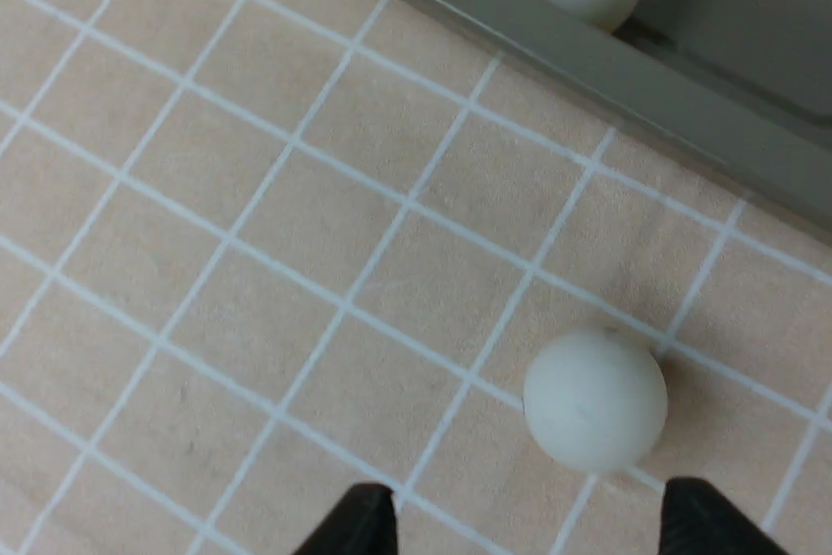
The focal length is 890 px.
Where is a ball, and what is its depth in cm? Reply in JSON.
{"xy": [596, 394], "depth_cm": 23.2}
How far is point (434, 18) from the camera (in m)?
0.312
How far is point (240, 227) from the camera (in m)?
0.301
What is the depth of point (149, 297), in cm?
29.8
